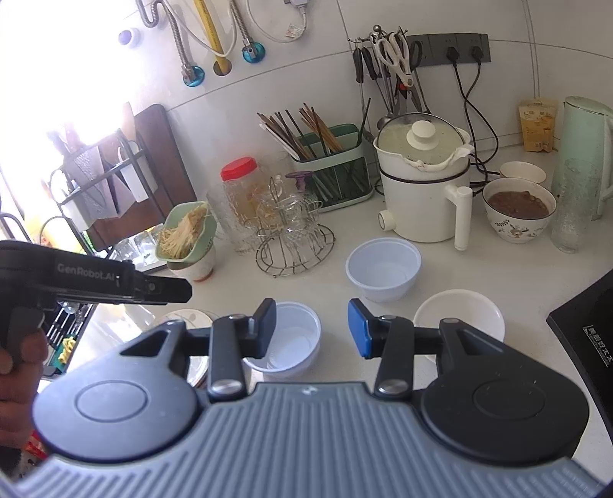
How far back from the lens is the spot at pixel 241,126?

655 millimeters

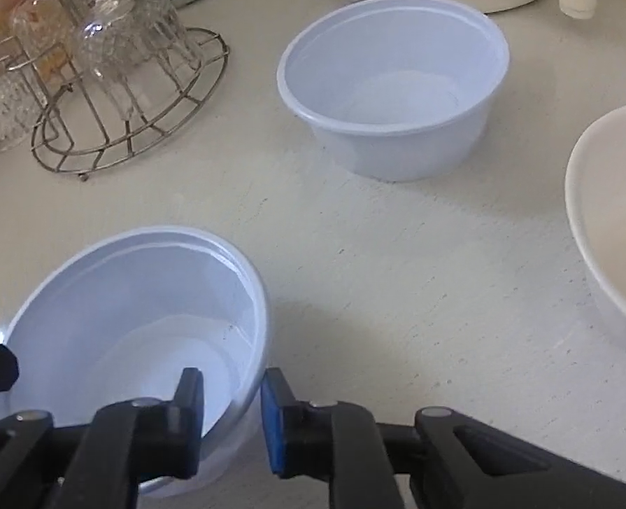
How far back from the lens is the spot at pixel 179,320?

192 millimeters

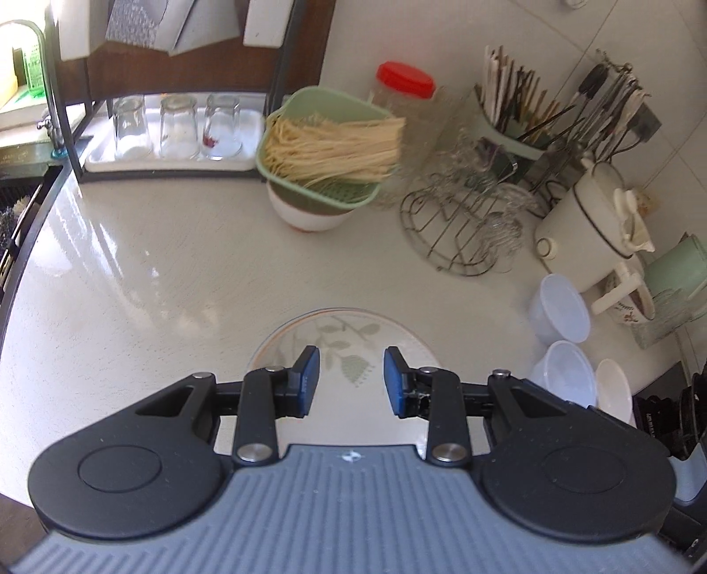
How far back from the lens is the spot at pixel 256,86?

385 millimeters

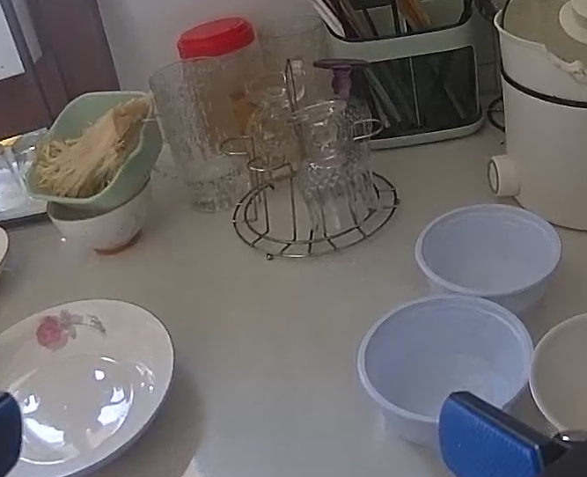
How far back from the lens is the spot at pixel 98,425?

471 millimeters

